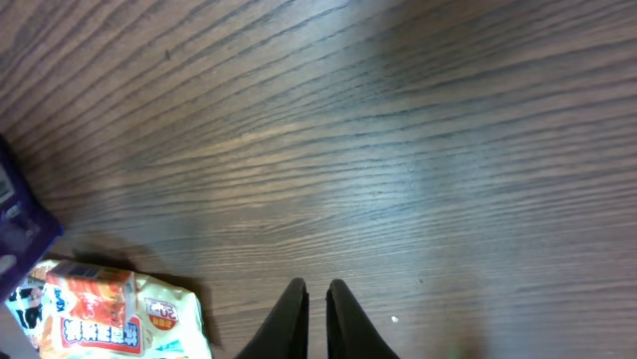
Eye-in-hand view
Q: is the package at (94, 288) over 9 centimetres wide
Return a boolean.
A: False
Q: Camera distance of the purple packet at (30, 227), in cm?
A: 27.2 centimetres
Q: What distance is the package at (94, 288) from the camera at, in cm?
A: 29.9 centimetres
